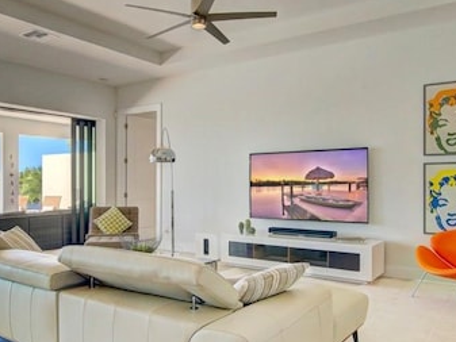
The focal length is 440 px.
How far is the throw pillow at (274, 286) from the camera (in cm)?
223.6
